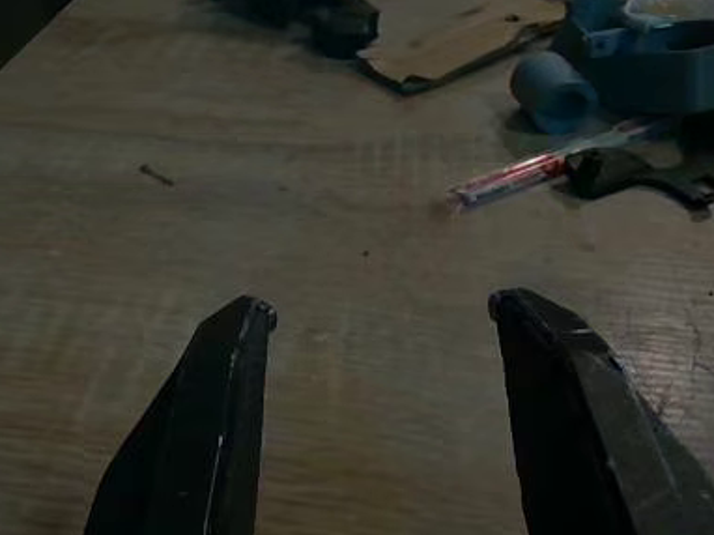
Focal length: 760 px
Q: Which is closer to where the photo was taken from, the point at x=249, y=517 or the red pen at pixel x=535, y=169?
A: the point at x=249, y=517
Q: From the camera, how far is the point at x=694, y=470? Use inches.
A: 3 in
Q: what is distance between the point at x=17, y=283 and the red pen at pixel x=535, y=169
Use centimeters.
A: 20 cm
